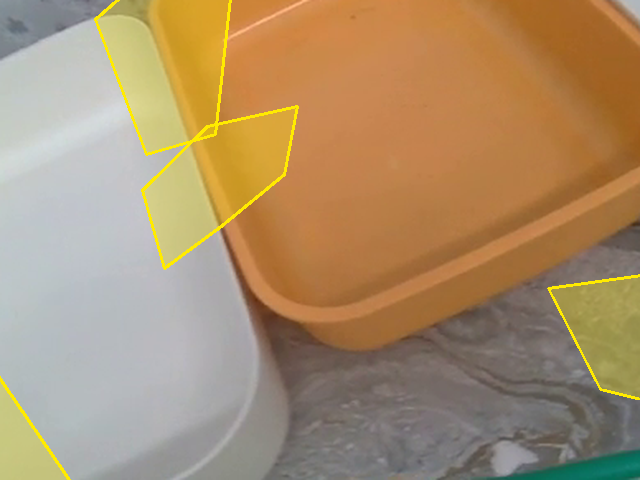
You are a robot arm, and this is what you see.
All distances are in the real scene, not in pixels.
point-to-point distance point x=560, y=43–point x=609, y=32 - 0.055 metres
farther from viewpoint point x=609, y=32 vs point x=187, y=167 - point x=187, y=167
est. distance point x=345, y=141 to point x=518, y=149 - 0.117 metres
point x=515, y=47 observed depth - 0.453 metres
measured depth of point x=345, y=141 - 0.451 metres
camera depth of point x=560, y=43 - 0.413 metres
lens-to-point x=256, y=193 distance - 0.429 metres
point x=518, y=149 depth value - 0.406 metres
